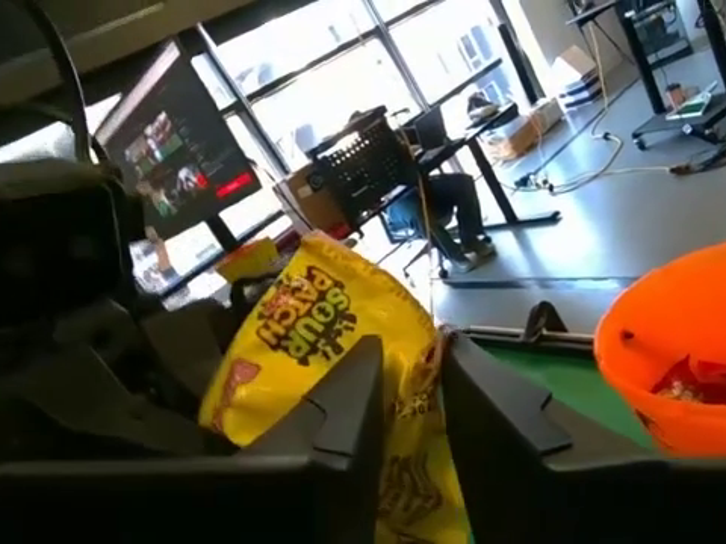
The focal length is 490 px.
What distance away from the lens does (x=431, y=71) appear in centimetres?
456.7

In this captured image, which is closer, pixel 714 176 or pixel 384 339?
pixel 384 339

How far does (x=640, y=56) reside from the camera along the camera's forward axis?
3.27 metres

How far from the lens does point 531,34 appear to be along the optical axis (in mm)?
5120

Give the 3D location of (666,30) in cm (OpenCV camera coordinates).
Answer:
(249.2, -198.2, 395.5)

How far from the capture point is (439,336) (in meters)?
0.10

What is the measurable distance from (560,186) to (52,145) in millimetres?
3529

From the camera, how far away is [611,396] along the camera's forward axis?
49.0 centimetres

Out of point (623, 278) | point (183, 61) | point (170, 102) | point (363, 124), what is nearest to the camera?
point (183, 61)

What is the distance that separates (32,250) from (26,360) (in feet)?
0.11

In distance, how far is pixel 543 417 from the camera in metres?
0.07

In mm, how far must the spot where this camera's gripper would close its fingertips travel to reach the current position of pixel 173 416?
61

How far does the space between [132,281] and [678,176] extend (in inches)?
127.95

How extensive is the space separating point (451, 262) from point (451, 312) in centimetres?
54.7

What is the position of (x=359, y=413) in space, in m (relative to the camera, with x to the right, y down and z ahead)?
(0.000, 0.020, 0.068)

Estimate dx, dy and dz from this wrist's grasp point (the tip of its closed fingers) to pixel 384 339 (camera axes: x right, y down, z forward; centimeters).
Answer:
(-0.7, -0.4, 0.1)

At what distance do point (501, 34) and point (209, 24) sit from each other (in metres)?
2.95

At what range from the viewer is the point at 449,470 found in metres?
0.10

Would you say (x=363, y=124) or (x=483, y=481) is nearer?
(x=483, y=481)

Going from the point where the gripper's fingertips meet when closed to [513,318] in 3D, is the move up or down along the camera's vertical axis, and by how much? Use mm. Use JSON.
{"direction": "down", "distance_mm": 212}

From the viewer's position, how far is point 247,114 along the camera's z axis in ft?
12.04

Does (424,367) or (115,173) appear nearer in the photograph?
(424,367)

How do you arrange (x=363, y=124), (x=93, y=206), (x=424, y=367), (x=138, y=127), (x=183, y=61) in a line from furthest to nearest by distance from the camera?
(x=363, y=124)
(x=138, y=127)
(x=183, y=61)
(x=93, y=206)
(x=424, y=367)

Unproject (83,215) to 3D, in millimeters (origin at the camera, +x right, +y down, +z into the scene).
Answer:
(-89, -18, 158)

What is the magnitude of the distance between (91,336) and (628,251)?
8.587 feet

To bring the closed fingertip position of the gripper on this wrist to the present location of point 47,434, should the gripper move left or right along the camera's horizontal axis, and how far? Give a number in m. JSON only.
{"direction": "left", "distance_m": 0.089}

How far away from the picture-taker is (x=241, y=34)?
3.69 metres
